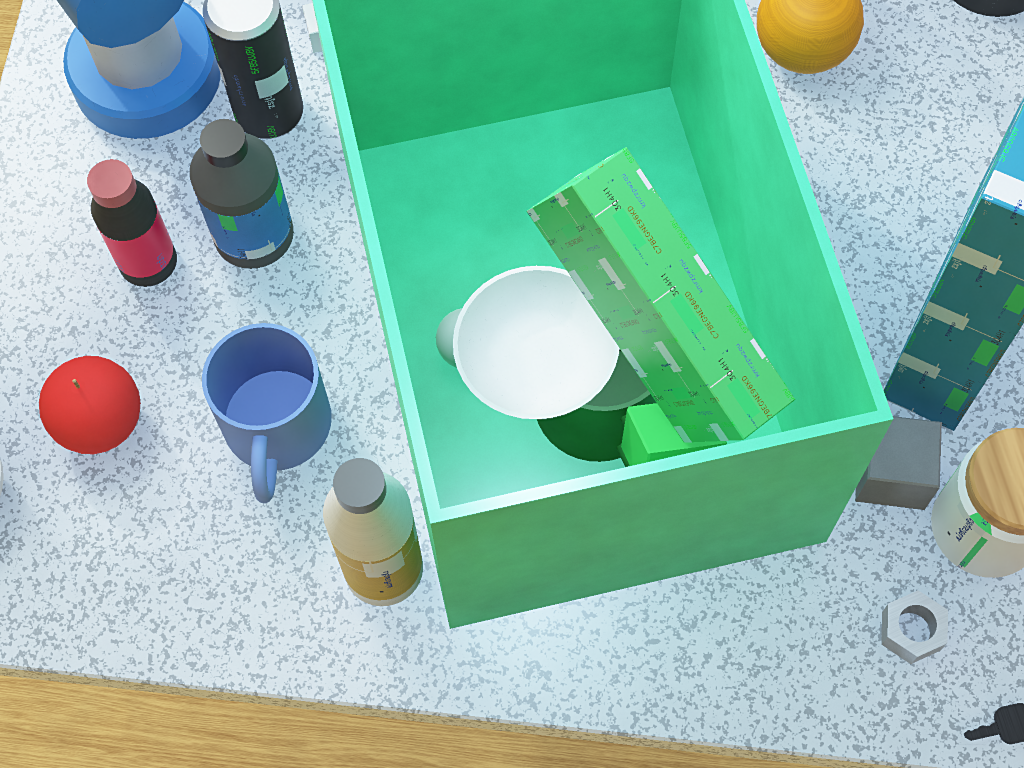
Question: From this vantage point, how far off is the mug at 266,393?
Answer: Somewhere near 113.1 cm.

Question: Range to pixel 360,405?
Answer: Roughly 113.1 cm.

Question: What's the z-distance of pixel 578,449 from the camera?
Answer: I'd say 109.4 cm.

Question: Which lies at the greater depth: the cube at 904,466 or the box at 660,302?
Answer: It would be the cube.

